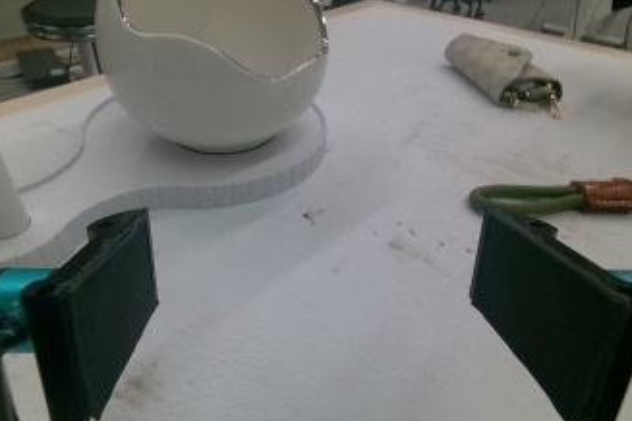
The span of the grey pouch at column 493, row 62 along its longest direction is 4.2 in.
